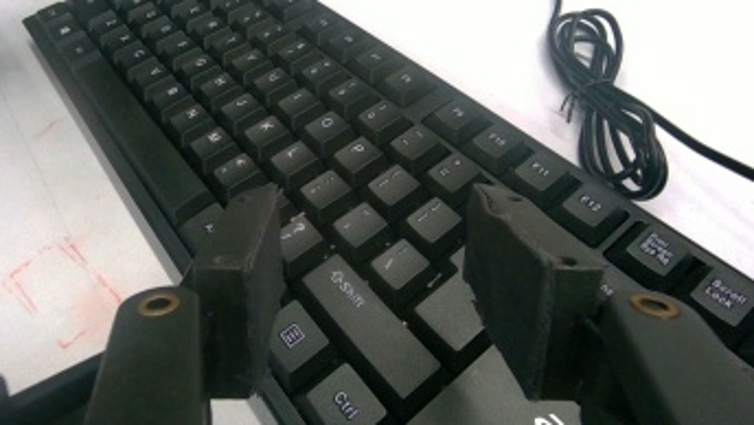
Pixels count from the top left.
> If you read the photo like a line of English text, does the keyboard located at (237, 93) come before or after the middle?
before
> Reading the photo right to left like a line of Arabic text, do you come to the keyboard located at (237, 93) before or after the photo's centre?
after
